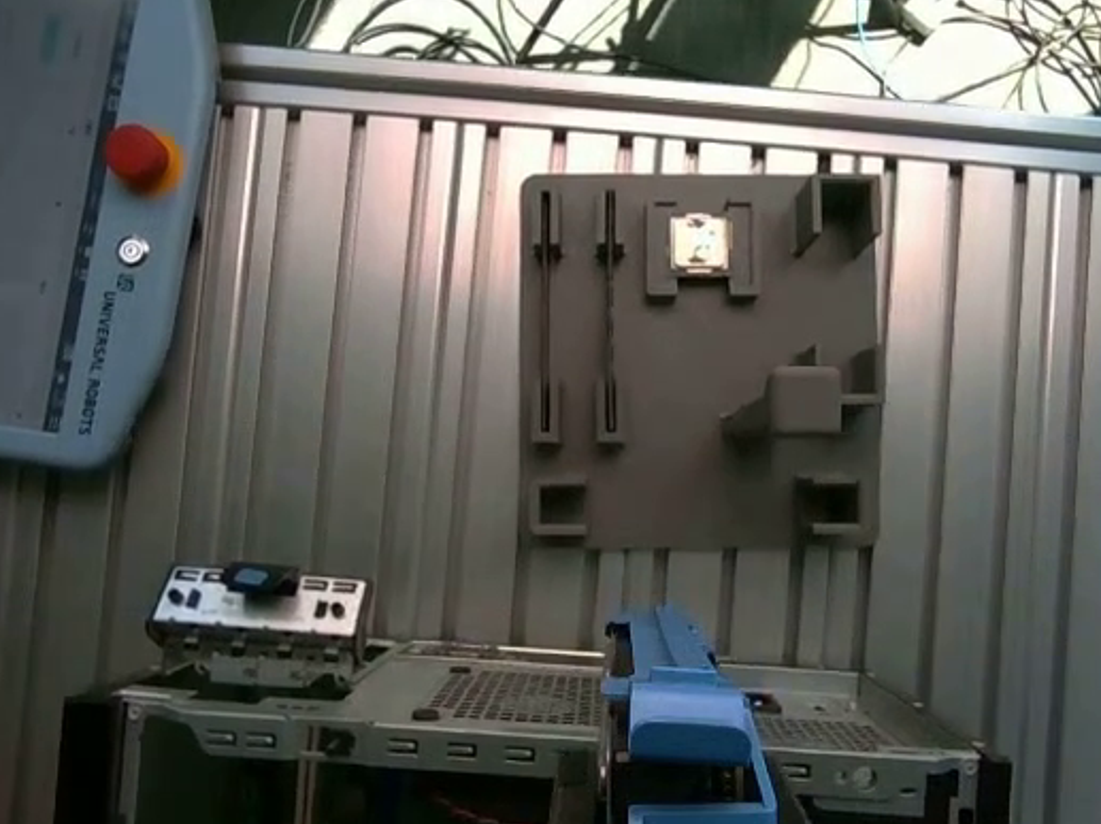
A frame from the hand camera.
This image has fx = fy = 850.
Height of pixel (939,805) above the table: 0.169 m
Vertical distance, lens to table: 0.494 m
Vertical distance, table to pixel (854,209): 0.024 m
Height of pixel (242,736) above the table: 0.174 m
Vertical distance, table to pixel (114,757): 0.173 m
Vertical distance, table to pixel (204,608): 0.133 m
